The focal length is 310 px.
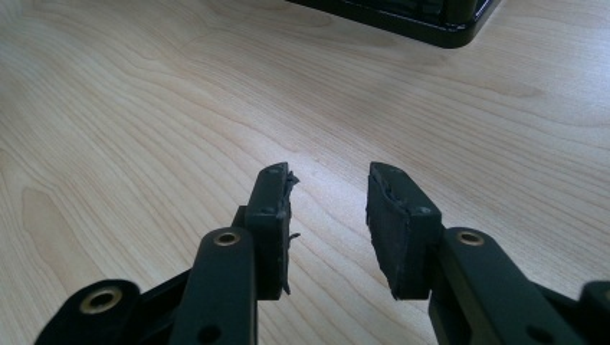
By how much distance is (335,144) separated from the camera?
17.3cm

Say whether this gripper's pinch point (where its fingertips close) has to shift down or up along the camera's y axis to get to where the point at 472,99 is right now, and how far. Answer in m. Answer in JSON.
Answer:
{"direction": "up", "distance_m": 0.045}

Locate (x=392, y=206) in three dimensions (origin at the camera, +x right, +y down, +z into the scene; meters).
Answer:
(0.023, 0.009, 0.080)

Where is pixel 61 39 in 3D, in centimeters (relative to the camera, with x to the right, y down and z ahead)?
(-23.4, -12.8, 29.9)

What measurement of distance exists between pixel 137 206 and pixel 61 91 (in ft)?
0.508

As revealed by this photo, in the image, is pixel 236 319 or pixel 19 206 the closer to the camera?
pixel 236 319

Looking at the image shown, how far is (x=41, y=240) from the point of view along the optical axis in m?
0.192

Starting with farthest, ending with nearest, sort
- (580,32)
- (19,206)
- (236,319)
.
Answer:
(19,206) → (580,32) → (236,319)

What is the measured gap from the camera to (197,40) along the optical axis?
0.807 ft

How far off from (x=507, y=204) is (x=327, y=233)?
0.081 m

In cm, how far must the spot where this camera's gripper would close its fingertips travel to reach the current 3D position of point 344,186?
4.9

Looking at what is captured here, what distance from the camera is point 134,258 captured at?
0.558 ft

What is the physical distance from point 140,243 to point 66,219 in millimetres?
62

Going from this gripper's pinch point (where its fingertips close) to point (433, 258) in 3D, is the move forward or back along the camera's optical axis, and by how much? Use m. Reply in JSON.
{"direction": "back", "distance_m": 0.039}

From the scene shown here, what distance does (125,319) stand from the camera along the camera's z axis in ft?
0.168

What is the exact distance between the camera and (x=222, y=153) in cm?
18.9

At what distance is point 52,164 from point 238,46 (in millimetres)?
157

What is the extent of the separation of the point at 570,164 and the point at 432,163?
0.058 metres

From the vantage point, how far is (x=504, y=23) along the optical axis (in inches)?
7.19

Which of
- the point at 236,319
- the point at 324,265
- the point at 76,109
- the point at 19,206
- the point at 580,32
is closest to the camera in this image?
the point at 236,319

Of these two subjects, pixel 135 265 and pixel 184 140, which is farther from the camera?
pixel 184 140

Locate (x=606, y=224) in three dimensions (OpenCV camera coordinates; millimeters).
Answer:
(122, 21, 126)

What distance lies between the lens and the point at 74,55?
281 millimetres

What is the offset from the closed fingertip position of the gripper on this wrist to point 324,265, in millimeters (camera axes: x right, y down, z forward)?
(0, 37, 32)

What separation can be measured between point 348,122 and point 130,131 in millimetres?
152

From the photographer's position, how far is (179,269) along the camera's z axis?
16.1 cm

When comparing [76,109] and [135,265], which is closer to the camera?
[135,265]
